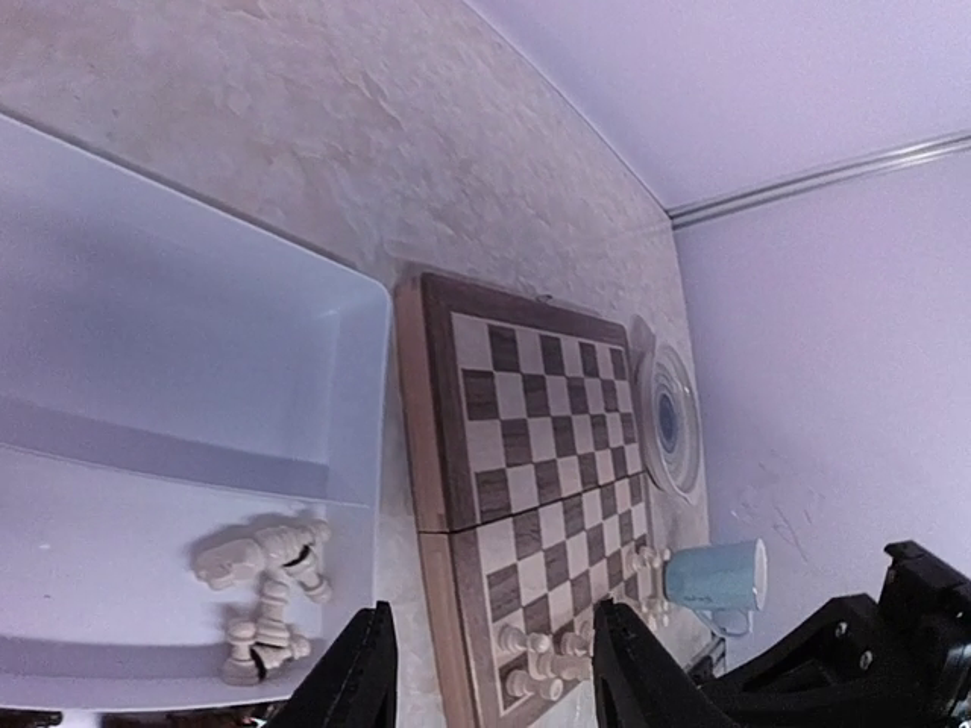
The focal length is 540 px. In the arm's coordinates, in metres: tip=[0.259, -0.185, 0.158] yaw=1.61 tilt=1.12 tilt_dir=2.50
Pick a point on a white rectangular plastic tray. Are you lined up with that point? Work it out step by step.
White rectangular plastic tray: at (187, 352)
Spot straight below the gripper: (203, 573)
Offset right in the image ≈ -0.013 m
Offset up in the image ≈ 0.088 m
Image right, in the arm's axes = (cos(yaw), sin(yaw)) = (cos(1.61), sin(1.61)) = (-0.039, 0.999)
Image up, in the arm's axes = (-sin(yaw), cos(yaw)) = (-0.999, -0.039)
Move = offset right × image right + offset up × image up = -0.013 × (-0.039, 0.999) + 0.088 × (-0.999, -0.039) = (-0.087, -0.016) m
Goal = tip + move = (0.259, -0.185) + (-0.087, -0.016) = (0.172, -0.201) m
Length of the move = √((-0.087)² + (-0.016)²) = 0.088 m
Lined up (within 0.02 m)? 0.088 ≥ 0.02, so no
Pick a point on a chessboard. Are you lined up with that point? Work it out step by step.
Chessboard: at (524, 440)
Spot straight below the gripper: (203, 573)
Offset right in the image ≈ 0.199 m
Offset up in the image ≈ 0.078 m
Image right, in the arm's axes = (cos(yaw), sin(yaw)) = (cos(1.61), sin(1.61)) = (-0.039, 0.999)
Image up, in the arm's axes = (-sin(yaw), cos(yaw)) = (-0.999, -0.039)
Move = offset right × image right + offset up × image up = 0.199 × (-0.039, 0.999) + 0.078 × (-0.999, -0.039) = (-0.086, 0.196) m
Goal = tip + move = (0.259, -0.185) + (-0.086, 0.196) = (0.173, 0.011) m
Length of the move = √((-0.086)² + 0.196²) = 0.214 m
Lined up (within 0.02 m)? 0.214 ≥ 0.02, so no
